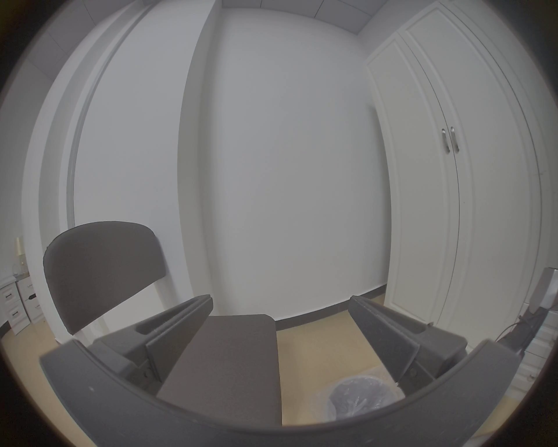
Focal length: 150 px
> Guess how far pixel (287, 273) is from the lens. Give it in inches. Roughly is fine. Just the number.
34
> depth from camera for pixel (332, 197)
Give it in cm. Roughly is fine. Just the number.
89
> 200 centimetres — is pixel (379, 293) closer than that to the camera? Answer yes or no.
Yes
